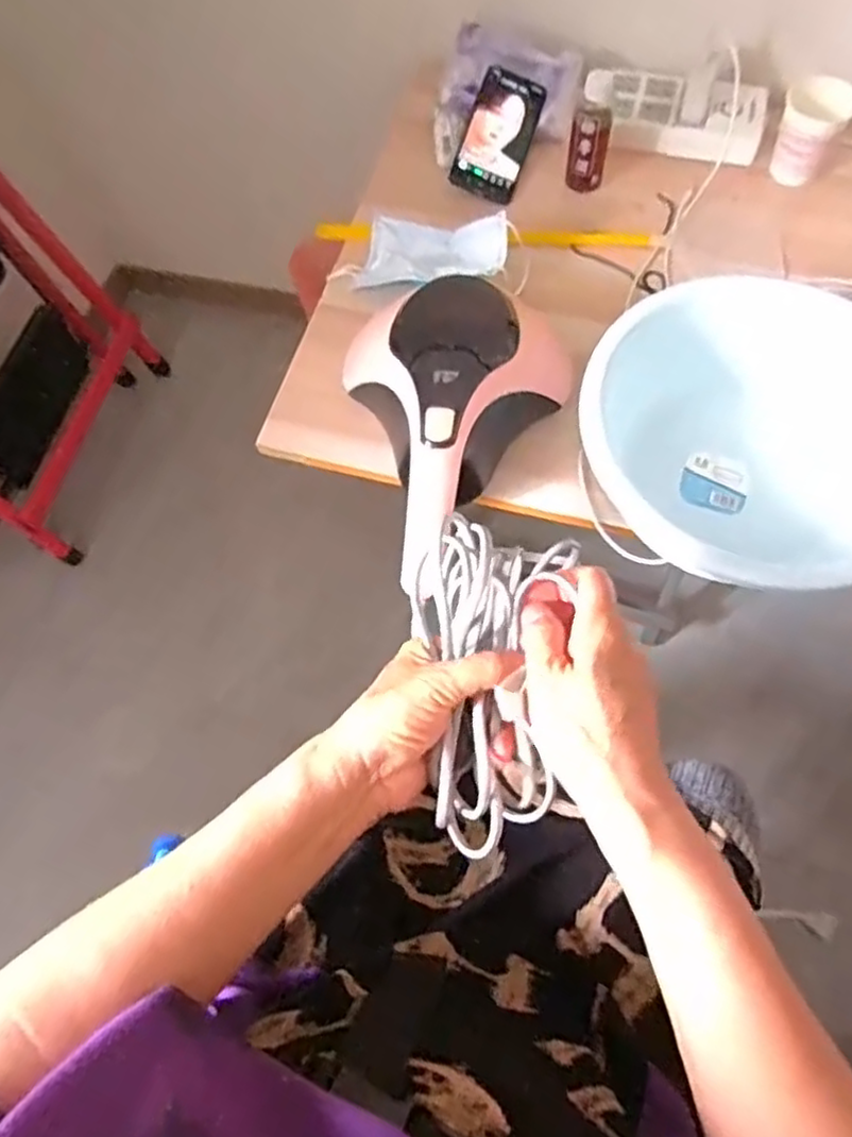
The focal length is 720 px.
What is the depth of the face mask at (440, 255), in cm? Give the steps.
Edge pixels: (367, 253), (508, 249)
Physical span parallel to the image plane ≈ 14.8 cm
Span in pixels = √((508 - 367)² + (253 - 249)²) = 141 px
Distance = focal length × physical span / span in pixels = 720 × 14.8 / 141 = 75.6 cm
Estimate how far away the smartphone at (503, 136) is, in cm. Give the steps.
Edge pixels: (519, 75), (476, 195)
Physical span parallel to the image plane ≈ 14.9 cm
Span in pixels = √((519 - 476)² + (195 - 75)²) = 127 px
Distance = focal length × physical span / span in pixels = 720 × 14.9 / 127 = 84.5 cm
